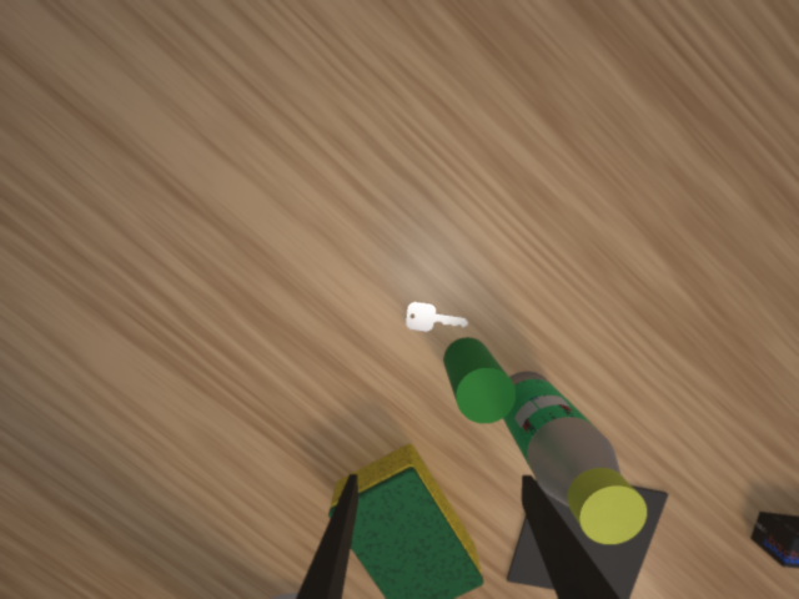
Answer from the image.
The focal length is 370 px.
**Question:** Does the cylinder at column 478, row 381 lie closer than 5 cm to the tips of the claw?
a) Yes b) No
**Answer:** b)

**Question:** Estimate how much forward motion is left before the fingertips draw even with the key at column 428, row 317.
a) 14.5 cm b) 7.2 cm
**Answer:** a)

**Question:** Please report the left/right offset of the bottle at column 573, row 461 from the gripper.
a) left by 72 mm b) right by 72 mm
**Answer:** b)

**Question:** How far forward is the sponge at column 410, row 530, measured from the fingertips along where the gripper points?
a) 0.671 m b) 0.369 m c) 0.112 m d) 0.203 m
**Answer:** c)

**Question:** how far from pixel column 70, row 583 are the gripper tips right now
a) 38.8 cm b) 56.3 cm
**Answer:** a)

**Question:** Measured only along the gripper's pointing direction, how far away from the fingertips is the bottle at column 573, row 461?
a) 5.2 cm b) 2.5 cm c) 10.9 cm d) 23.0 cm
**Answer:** a)

